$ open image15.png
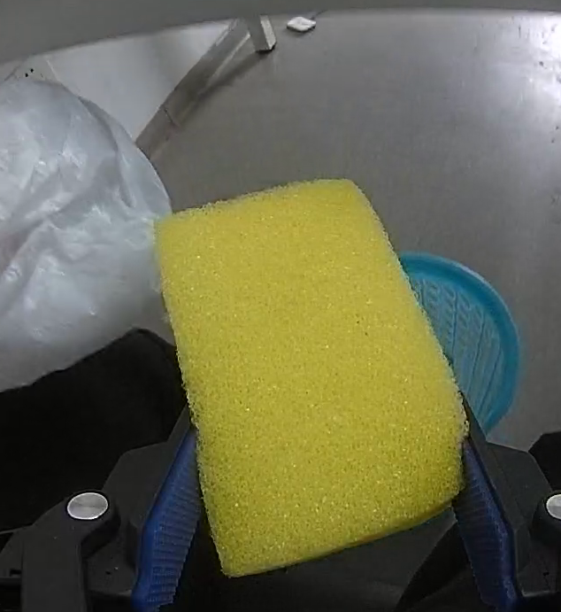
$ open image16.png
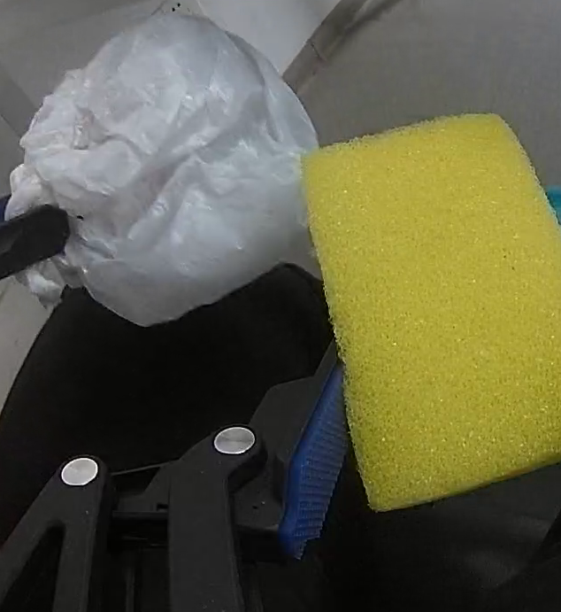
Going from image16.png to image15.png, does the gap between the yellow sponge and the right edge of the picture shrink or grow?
grow
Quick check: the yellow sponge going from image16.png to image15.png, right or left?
left
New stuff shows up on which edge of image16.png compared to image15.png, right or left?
left
